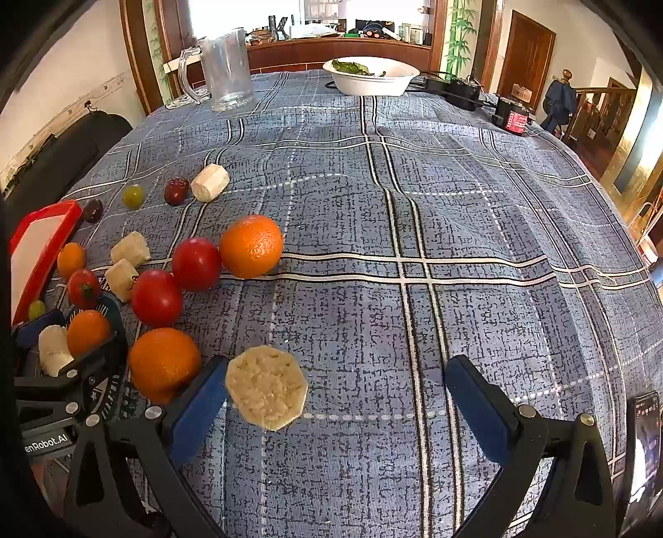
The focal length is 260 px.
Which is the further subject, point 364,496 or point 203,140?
point 203,140

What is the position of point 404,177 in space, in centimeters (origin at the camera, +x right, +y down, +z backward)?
(5.4, -8.7, -19.0)

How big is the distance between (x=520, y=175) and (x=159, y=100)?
1.722 m

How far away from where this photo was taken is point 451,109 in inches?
12.22

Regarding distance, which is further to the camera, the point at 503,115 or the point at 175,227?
the point at 503,115

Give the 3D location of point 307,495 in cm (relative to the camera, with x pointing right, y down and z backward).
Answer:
(-1.3, 8.8, -7.9)

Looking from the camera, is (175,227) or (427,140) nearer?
(175,227)

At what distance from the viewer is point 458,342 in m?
0.117

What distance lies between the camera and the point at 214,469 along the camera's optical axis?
8.2 cm

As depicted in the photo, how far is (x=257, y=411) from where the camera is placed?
0.071 meters

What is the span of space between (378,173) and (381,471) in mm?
204

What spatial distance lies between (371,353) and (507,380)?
7.5 cm

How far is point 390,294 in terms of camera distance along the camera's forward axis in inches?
5.25

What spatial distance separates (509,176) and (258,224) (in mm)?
252

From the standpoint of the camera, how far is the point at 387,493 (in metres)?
0.079

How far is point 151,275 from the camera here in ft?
0.358

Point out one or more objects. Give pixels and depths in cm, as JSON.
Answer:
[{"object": "banana slice", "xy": [267, 387], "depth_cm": 7.6}]

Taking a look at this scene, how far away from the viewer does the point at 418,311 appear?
0.418ft
